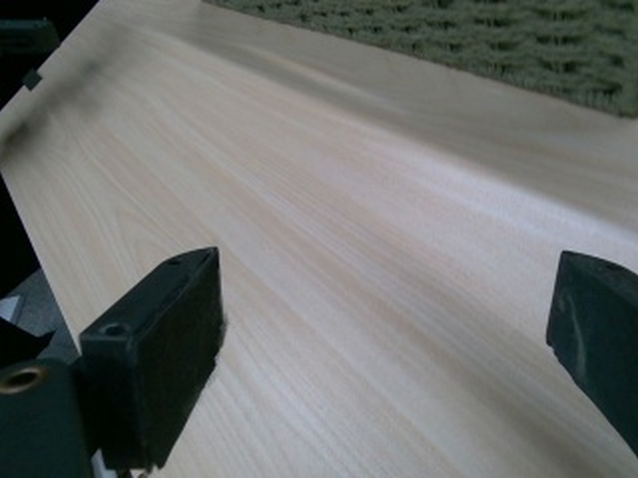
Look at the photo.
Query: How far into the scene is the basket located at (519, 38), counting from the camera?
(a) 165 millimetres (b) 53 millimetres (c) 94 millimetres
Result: a
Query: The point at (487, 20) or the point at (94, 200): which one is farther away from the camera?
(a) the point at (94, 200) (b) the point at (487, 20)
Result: a
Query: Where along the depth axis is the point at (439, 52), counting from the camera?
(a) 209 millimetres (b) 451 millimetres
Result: a
